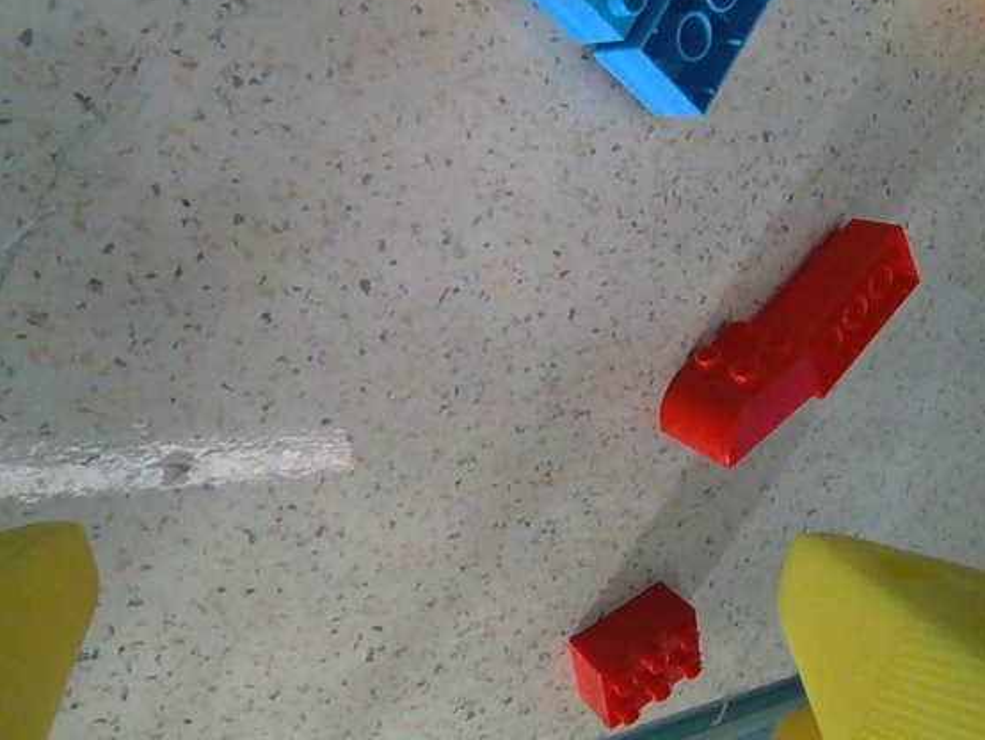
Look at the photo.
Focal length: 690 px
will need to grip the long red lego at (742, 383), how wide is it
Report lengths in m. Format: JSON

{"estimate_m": 0.038}

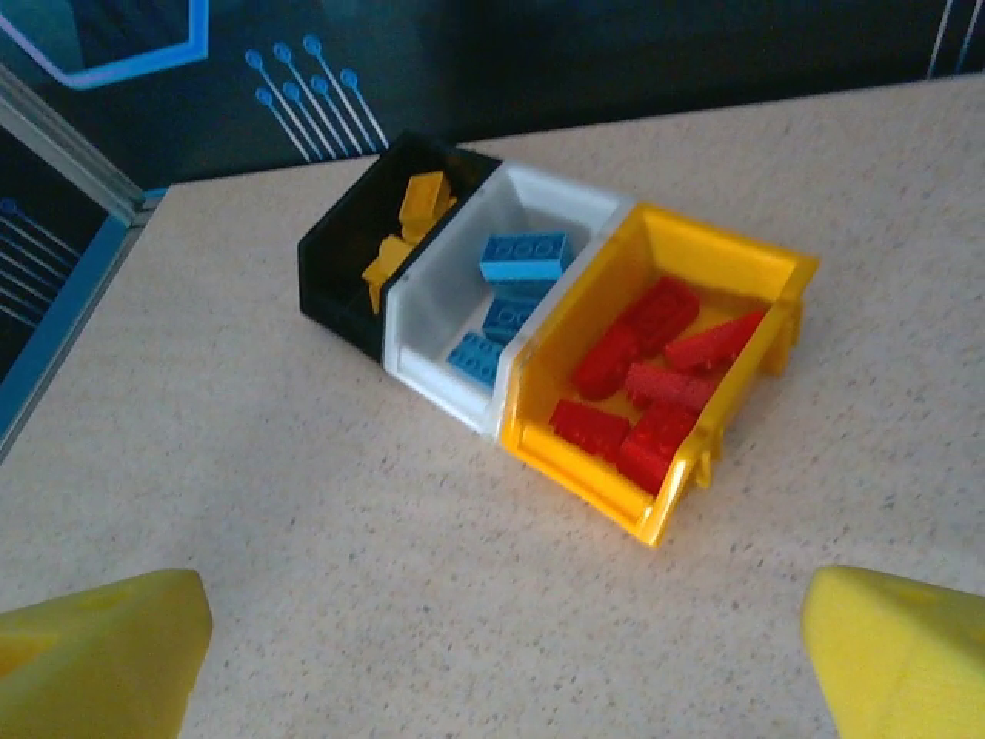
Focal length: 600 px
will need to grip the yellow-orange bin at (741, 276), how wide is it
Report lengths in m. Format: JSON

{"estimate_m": 0.124}

